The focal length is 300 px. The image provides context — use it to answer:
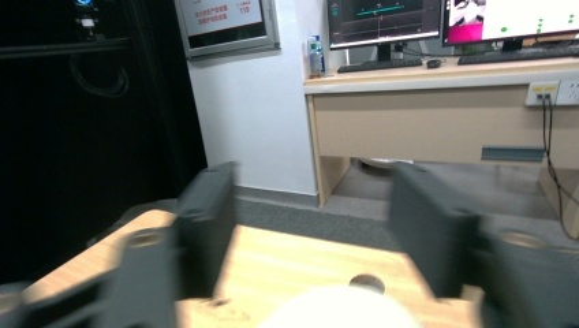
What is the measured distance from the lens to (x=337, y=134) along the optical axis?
5.169ft

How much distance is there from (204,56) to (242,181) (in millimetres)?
853

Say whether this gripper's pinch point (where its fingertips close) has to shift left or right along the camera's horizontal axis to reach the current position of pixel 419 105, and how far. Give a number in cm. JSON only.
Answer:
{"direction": "right", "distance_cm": 56.5}

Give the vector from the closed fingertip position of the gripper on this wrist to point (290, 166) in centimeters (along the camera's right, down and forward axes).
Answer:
(-0.1, 0.8, 176.3)

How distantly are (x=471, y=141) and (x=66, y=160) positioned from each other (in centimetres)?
199.3

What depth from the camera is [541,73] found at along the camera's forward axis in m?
1.054

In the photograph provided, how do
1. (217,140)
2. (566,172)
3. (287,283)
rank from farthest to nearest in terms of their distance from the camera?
1. (217,140)
2. (566,172)
3. (287,283)

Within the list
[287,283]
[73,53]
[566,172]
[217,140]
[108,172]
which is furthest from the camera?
[217,140]

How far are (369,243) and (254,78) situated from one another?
3.620ft

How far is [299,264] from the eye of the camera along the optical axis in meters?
0.483

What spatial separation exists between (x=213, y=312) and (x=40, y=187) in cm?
156.8

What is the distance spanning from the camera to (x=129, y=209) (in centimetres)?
189.0

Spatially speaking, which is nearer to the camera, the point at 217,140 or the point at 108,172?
the point at 108,172

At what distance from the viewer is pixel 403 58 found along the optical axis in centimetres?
176.2

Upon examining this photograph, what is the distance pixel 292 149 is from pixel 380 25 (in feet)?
2.819

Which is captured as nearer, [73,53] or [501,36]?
[501,36]

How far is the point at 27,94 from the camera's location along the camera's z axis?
1.406m

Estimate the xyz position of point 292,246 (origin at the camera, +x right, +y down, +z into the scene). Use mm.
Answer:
(7, 148, 530)

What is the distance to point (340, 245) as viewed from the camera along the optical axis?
51.4 centimetres

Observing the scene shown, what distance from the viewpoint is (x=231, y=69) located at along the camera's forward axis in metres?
1.774

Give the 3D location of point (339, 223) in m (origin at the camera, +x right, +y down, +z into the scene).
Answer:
(0.275, 0.326, 1.621)

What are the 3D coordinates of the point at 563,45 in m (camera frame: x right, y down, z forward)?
(1.145, -0.492, 1.235)

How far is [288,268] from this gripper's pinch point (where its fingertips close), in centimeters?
40.3

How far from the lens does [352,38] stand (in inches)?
68.96

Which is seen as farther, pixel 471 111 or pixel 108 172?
pixel 108 172

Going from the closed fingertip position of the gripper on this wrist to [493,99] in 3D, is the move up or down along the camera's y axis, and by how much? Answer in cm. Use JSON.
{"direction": "up", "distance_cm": 26.1}

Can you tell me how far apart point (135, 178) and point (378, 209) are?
1511mm
